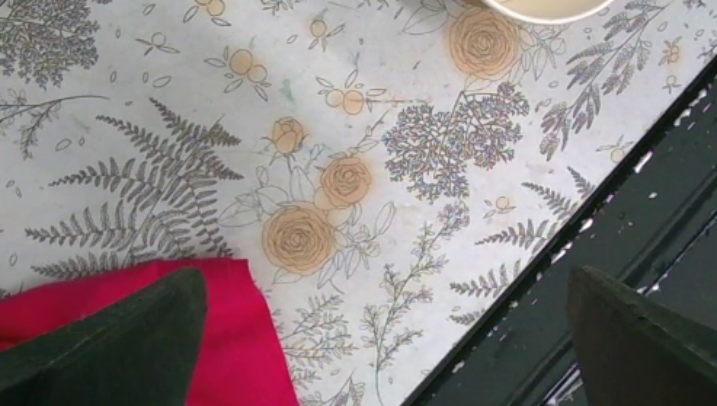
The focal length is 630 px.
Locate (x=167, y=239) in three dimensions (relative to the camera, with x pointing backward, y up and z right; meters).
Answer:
(-0.342, -0.019, -0.101)

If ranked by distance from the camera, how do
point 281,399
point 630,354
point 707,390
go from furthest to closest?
point 281,399 > point 630,354 > point 707,390

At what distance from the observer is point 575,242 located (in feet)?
1.189

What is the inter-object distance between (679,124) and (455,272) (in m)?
0.157

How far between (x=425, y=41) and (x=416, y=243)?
0.112m

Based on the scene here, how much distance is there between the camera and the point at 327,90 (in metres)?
0.331

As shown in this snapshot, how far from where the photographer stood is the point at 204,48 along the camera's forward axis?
12.64 inches

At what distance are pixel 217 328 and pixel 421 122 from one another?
0.512 feet

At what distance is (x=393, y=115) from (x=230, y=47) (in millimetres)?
91

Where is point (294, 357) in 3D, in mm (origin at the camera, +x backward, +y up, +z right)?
(-364, -89, -36)

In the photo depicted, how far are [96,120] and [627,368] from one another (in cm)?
29.0

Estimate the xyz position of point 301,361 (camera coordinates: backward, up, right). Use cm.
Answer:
(-36.5, -9.1, -3.2)

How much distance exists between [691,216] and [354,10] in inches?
9.17

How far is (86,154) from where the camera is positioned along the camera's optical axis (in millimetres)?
328

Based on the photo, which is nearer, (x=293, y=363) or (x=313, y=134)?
(x=313, y=134)

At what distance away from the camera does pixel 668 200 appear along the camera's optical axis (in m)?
0.361

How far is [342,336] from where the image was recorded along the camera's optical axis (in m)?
0.363

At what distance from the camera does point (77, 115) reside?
0.324 meters

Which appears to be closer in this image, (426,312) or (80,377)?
(80,377)

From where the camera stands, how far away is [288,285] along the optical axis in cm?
35.3

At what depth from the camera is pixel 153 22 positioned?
316 mm

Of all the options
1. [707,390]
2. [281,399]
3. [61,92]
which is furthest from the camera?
[281,399]

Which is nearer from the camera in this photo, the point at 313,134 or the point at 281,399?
the point at 313,134
